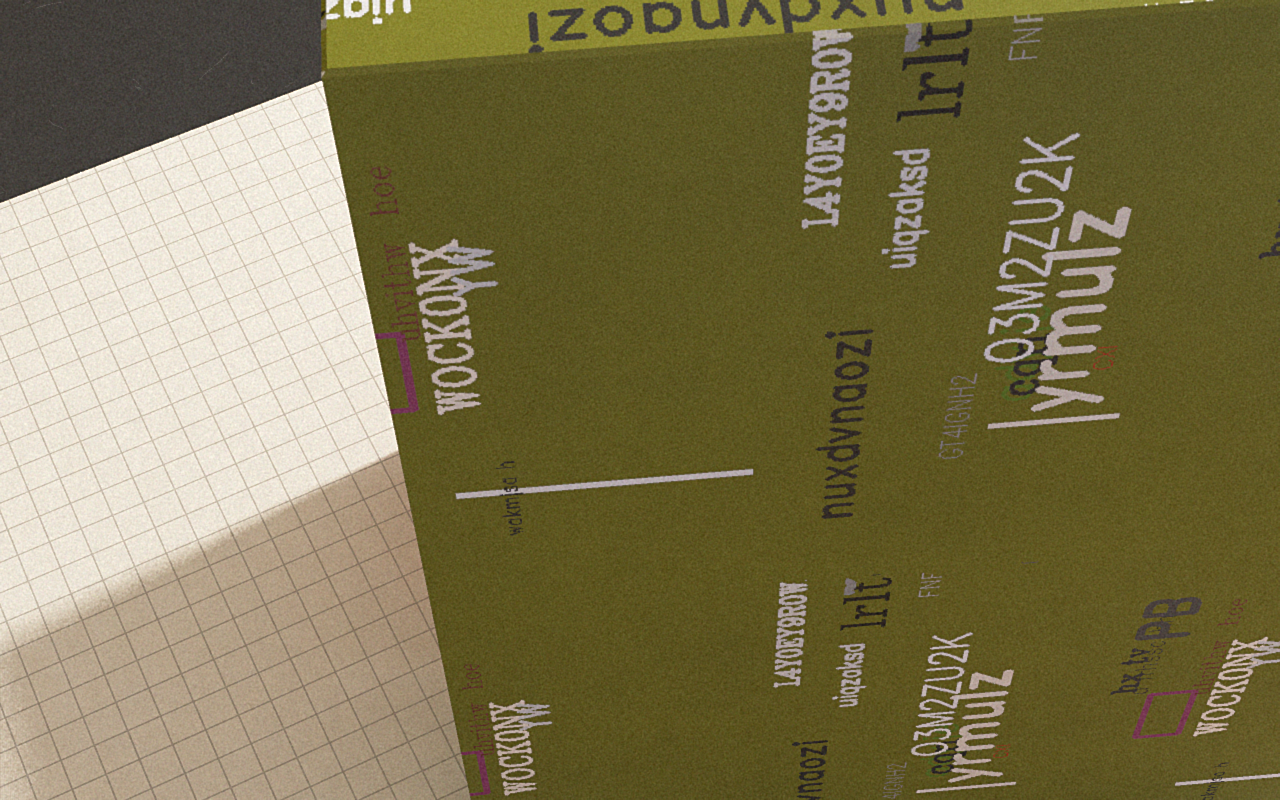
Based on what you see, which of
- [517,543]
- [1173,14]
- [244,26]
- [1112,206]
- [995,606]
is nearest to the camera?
[1173,14]

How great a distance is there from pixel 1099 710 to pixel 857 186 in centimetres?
18.6

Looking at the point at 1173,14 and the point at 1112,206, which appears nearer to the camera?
the point at 1173,14

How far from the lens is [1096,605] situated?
423 mm

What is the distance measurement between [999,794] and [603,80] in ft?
0.830

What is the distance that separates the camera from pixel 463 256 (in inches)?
12.54

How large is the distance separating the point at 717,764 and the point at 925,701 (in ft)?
0.153

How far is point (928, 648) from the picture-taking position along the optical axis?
43.2 cm

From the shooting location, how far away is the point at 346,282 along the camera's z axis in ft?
2.021

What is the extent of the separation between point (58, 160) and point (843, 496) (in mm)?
1288

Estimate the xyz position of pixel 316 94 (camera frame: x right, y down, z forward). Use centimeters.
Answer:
(-9.3, -8.8, 65.4)

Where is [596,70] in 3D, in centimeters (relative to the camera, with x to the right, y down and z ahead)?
(-0.6, -4.2, 28.9)

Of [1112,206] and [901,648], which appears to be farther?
[901,648]

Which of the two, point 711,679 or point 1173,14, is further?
point 711,679

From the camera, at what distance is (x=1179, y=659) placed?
0.445 meters

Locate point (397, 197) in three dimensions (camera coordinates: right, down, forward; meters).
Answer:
(-0.033, -0.027, 0.307)

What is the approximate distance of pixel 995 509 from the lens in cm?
39.0

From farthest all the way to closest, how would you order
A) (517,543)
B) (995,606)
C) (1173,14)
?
(995,606), (517,543), (1173,14)

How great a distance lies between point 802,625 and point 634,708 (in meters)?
0.043

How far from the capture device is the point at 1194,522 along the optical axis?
15.73 inches

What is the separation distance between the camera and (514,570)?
1.292 feet

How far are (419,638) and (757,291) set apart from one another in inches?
9.71

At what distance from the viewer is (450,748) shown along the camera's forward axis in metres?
0.539
